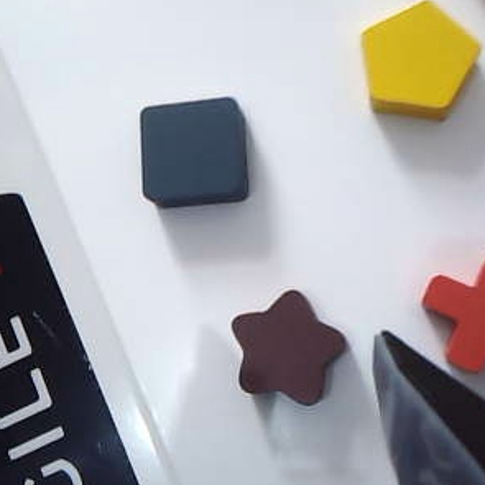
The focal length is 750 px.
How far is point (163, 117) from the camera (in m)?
0.239
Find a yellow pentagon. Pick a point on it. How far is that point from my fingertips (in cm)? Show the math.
Where the fingertips would meet: pixel (166, 362), depth ~ 13.7 cm
Yellow pentagon: pixel (420, 58), depth ~ 22.5 cm
Ahead = object depth - fingertip depth = 22.5 - 13.7 = 8.8 cm
Right of the fingertips ~ 7.1 cm
Down from the fingertips ~ -7.6 cm
Distance = sqrt(ahead**2 + right**2 + down**2) = sqrt(8.8**2 + 7.1**2 + (-7.6)**2) = 13.6 cm
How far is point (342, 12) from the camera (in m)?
0.245
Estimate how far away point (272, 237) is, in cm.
23.9
